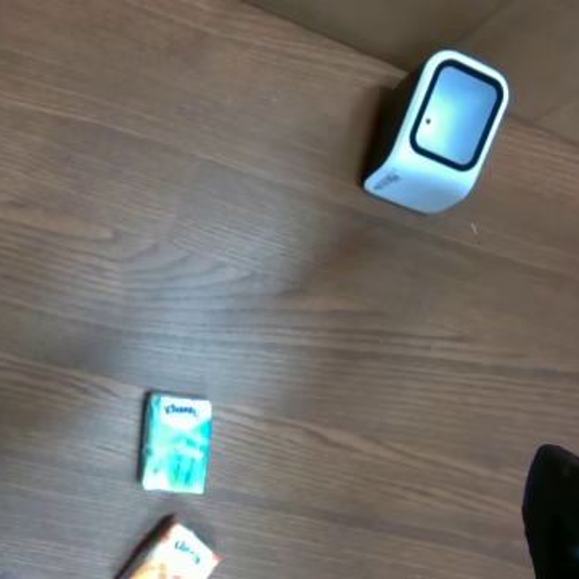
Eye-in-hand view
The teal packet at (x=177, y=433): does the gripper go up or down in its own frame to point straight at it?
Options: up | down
down
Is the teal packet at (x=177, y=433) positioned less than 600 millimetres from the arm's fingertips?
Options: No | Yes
Yes
